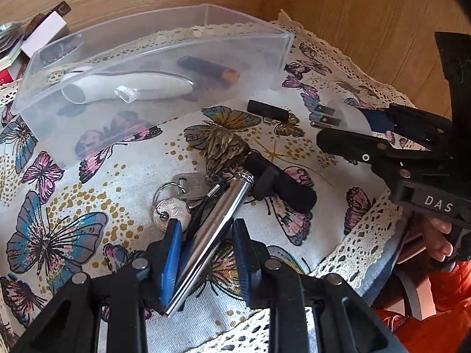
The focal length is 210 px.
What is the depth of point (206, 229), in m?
0.113
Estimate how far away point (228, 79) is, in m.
0.181
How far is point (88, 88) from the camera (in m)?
0.108
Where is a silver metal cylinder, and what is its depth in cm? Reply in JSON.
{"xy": [207, 237], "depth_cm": 10.9}
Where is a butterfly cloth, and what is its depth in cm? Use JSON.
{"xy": [47, 222], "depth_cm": 11.6}
